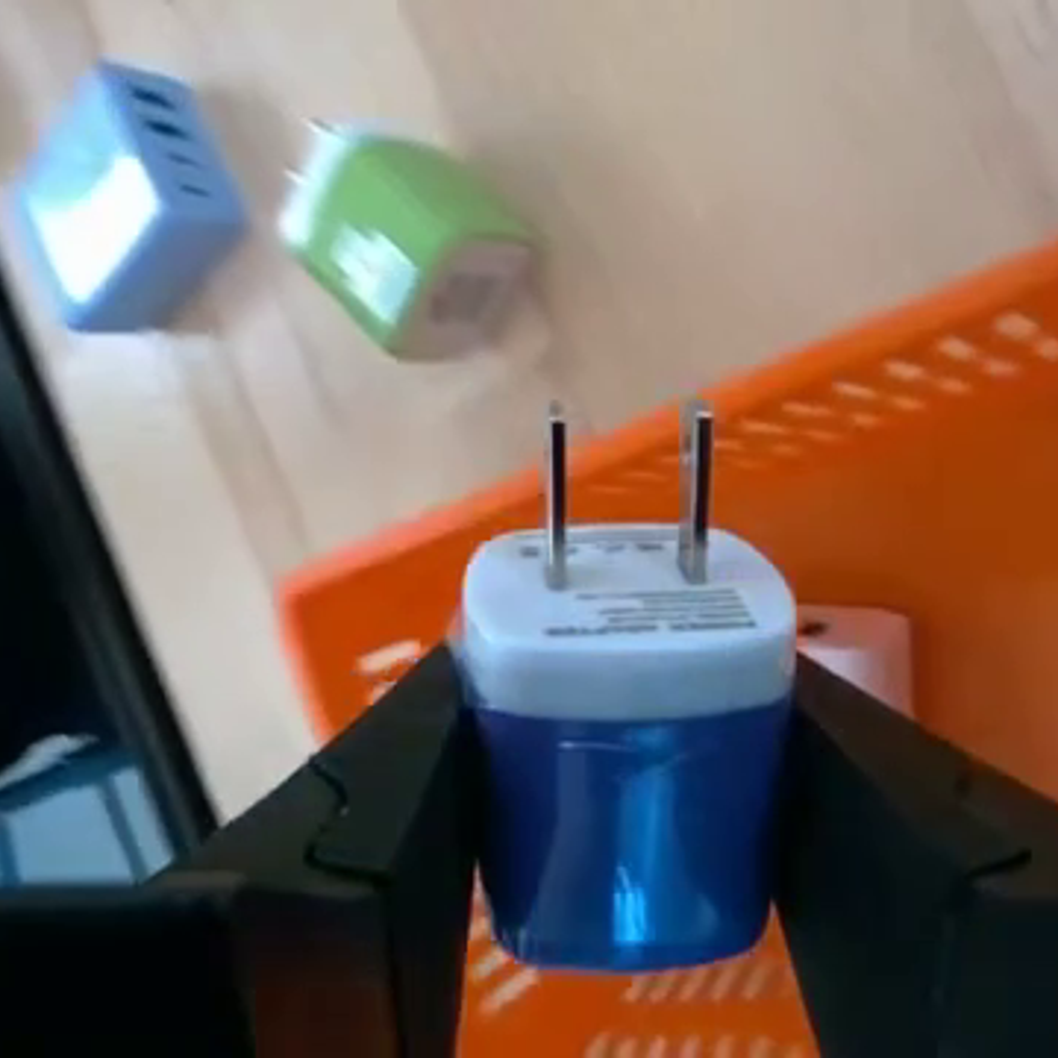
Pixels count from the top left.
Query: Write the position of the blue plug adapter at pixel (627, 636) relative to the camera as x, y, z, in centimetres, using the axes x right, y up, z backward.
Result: (0.8, -0.9, -8.0)
